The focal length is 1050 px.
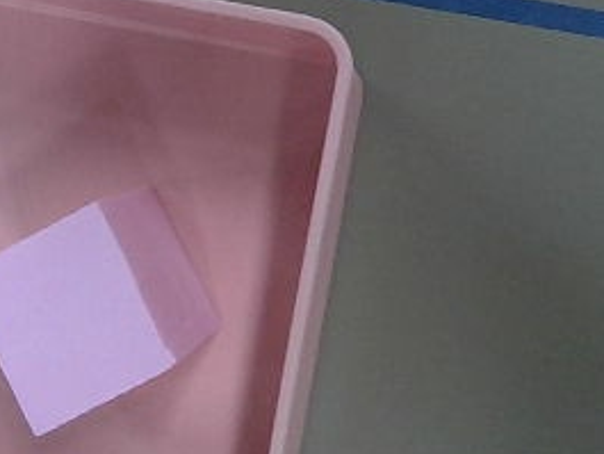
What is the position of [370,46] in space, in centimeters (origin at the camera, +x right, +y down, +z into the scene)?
(2.7, -7.1, 40.7)

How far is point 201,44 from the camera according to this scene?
1.370 ft

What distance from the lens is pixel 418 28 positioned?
1.323ft

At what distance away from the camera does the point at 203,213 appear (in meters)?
0.42

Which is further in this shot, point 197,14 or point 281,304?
point 281,304

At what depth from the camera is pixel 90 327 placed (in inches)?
14.73

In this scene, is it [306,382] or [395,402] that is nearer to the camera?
[306,382]

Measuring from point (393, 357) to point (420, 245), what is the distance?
46 mm

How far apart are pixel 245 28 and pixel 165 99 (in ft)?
0.29

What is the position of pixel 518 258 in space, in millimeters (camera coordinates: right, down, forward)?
(84, 12, 406)

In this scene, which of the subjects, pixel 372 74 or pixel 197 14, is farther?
pixel 372 74

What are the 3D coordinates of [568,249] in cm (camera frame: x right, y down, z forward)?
(10.3, 0.9, 40.2)

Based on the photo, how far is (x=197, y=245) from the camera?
42.7 centimetres

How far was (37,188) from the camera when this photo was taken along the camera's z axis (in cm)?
43.8

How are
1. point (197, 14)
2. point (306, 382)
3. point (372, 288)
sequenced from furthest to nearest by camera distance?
point (372, 288) > point (306, 382) > point (197, 14)

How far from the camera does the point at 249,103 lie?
1.368ft

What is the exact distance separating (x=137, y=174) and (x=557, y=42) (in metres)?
0.17

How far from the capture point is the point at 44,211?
1.439 feet

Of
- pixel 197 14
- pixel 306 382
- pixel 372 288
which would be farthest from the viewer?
pixel 372 288

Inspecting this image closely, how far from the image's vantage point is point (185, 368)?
435 mm

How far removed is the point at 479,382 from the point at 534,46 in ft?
0.43

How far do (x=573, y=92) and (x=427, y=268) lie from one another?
88 millimetres

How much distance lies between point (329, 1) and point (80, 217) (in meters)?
0.13
